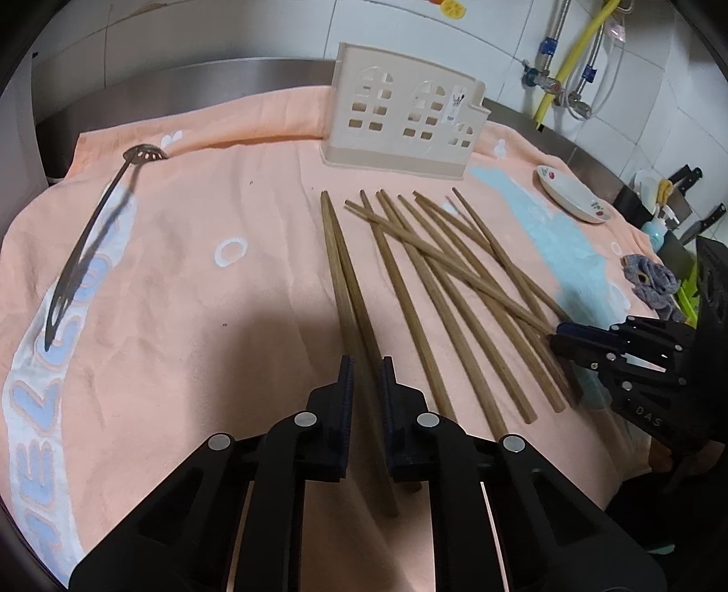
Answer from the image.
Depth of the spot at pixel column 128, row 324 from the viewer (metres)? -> 0.119
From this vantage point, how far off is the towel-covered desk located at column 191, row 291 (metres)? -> 0.147
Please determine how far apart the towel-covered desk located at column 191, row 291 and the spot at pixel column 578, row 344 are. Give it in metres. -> 0.257
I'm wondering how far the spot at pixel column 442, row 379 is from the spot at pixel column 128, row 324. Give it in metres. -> 0.185
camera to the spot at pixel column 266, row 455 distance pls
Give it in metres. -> 0.061
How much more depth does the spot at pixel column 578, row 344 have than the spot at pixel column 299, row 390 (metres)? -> 0.026
